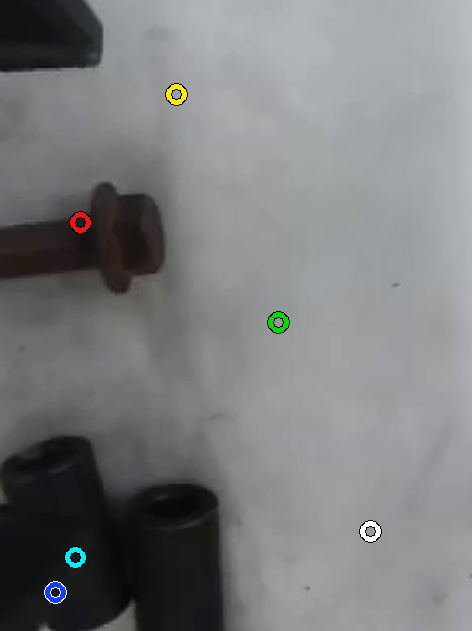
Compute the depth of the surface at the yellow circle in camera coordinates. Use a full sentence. Looking through the camera, the surface at the yellow circle is about 15.3 cm away.
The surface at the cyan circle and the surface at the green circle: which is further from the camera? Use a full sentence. For the surface at the cyan circle versus the surface at the green circle, the deeper object is the surface at the green circle.
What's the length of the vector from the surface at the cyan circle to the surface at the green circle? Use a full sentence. The actual distance between the surface at the cyan circle and the surface at the green circle is close to 6.7 cm.
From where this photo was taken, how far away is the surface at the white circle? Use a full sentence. The depth of the surface at the white circle is 17.1 cm.
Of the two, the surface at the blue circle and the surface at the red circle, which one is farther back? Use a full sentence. Comparing the surface at the red circle and the surface at the blue circle, the more distant object is the surface at the red circle.
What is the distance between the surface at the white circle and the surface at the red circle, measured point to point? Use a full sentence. The real-world distance between the surface at the white circle and the surface at the red circle is approximately 8.8 cm.
